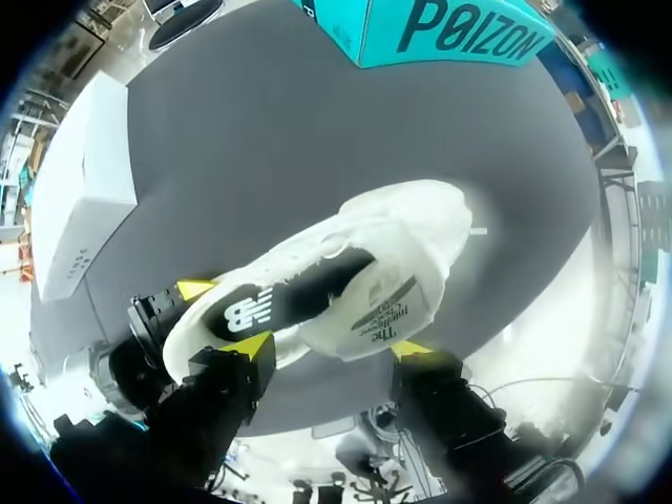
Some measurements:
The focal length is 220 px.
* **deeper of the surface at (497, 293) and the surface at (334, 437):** The surface at (334, 437).
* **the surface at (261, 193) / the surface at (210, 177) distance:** 7 centimetres.
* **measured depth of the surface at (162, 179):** 22 centimetres.
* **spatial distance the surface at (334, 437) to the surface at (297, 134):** 106 centimetres.
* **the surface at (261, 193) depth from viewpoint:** 22 centimetres.
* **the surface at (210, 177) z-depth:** 22 centimetres.
